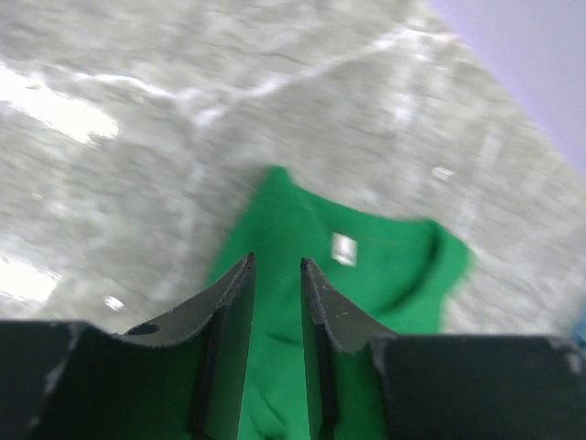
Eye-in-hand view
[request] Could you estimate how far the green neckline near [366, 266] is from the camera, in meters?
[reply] 0.267 meters
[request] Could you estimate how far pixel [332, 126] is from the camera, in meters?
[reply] 0.239 meters
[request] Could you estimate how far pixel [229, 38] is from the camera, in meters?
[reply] 0.202 meters
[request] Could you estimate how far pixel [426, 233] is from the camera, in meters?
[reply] 0.287 meters
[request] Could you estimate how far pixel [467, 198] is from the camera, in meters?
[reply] 0.304 meters
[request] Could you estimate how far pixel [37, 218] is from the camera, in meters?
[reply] 0.181 meters
